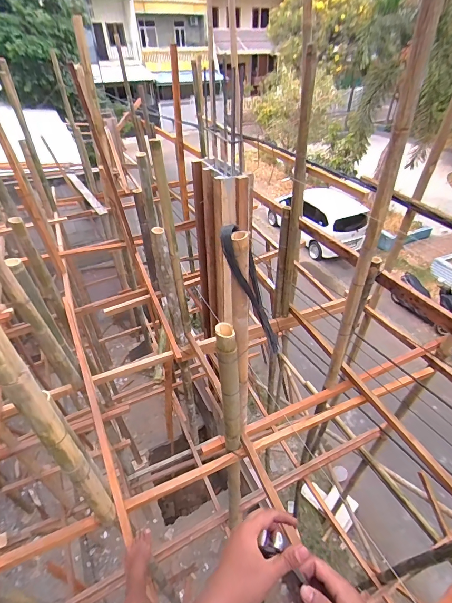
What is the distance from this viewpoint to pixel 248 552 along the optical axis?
0.392m

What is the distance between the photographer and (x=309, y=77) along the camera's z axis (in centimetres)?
133.6

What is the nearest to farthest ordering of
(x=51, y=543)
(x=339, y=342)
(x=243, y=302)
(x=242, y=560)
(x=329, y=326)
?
(x=242, y=560) → (x=243, y=302) → (x=51, y=543) → (x=339, y=342) → (x=329, y=326)

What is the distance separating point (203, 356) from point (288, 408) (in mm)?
613

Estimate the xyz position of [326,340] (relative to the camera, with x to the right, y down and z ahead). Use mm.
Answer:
(693, 270, 2109)

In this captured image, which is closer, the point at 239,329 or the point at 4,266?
the point at 239,329

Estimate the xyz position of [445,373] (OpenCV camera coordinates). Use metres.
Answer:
(1.510, 0.499, 2.112)

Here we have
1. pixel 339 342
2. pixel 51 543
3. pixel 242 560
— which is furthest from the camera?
pixel 339 342

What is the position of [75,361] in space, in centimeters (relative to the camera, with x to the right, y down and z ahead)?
(-92.5, 36.8, 188.7)

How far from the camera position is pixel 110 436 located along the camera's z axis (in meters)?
2.478

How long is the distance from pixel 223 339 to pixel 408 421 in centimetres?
125.6

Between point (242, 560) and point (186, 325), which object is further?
point (186, 325)

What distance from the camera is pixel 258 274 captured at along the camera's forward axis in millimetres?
2585

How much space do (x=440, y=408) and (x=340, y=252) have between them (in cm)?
88.4

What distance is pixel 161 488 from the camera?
1455 mm

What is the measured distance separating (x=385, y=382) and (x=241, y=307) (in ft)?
3.811

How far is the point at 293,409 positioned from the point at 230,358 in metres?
0.835

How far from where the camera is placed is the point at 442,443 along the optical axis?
1.501 m

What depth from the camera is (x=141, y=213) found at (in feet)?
7.278

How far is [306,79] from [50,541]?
2289mm

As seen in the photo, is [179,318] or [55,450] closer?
[55,450]

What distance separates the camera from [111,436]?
2.483 metres

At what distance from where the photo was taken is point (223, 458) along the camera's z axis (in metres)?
1.565
